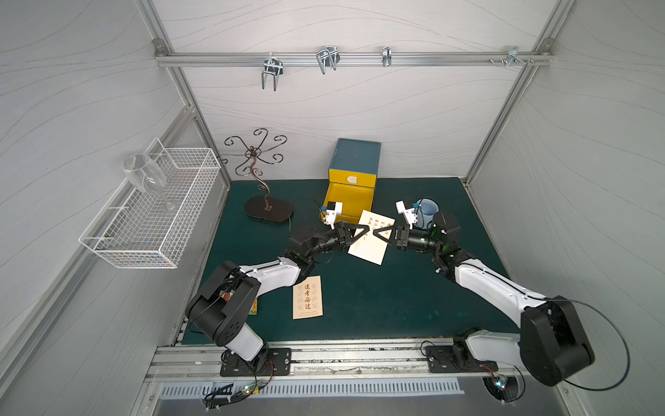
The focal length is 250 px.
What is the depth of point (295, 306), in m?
0.856
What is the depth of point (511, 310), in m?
0.485
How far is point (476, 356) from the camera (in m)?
0.633
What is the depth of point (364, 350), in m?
0.781
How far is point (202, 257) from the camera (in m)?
1.029
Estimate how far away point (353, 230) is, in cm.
75.4
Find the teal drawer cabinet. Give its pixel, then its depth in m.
(352, 155), 1.027 m
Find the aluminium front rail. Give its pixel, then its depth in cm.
(184, 363), 76.8 cm
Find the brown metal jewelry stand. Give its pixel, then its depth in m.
(269, 208), 1.112 m
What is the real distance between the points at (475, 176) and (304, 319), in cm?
100.8
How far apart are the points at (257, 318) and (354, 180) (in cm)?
58.9
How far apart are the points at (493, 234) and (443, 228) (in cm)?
63.5
